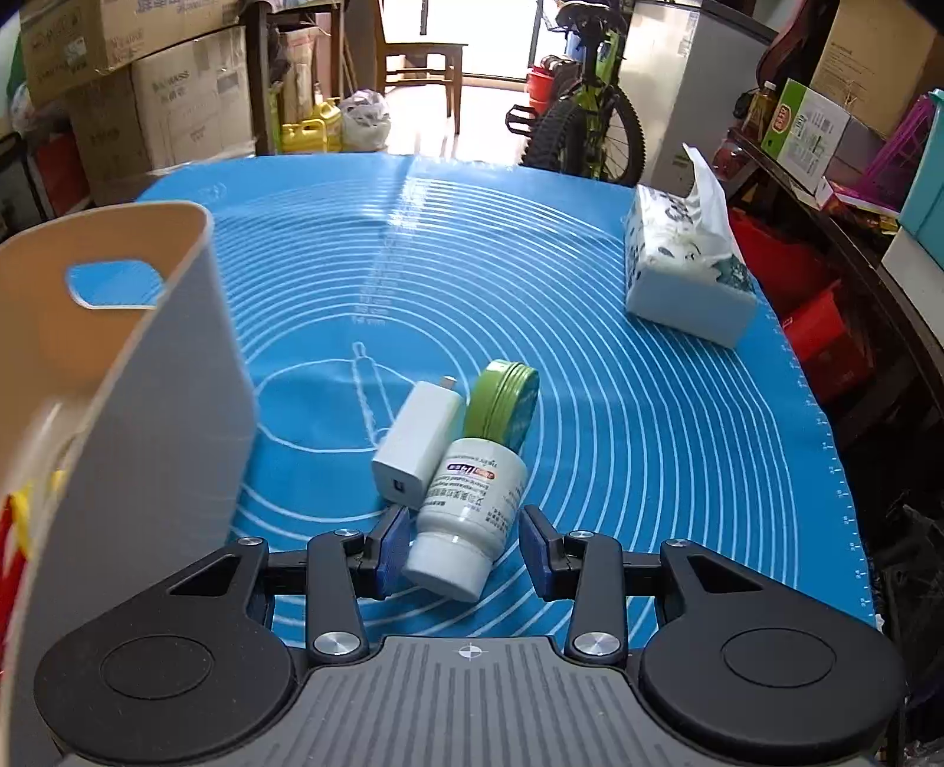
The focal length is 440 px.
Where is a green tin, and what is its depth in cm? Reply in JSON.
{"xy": [502, 407], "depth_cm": 18.2}
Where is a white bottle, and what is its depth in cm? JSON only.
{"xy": [466, 508], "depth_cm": 16.3}
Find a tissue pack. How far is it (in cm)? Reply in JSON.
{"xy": [685, 260], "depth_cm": 25.5}
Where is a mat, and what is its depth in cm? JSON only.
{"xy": [590, 295], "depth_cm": 30.4}
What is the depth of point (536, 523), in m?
0.12
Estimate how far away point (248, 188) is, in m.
0.37
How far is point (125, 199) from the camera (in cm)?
65.6
